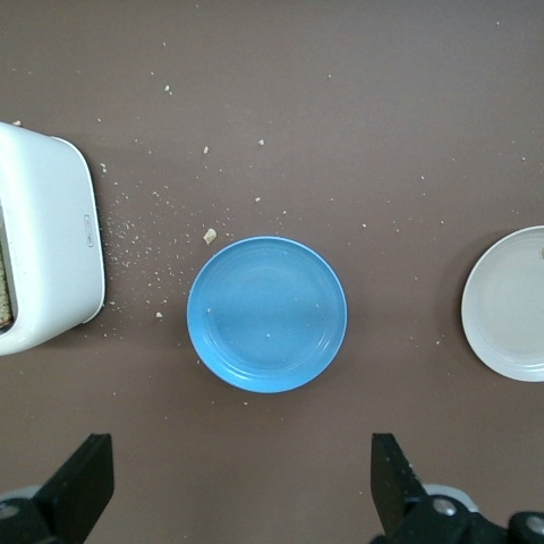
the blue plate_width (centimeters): 19.7
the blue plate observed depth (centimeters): 55.9
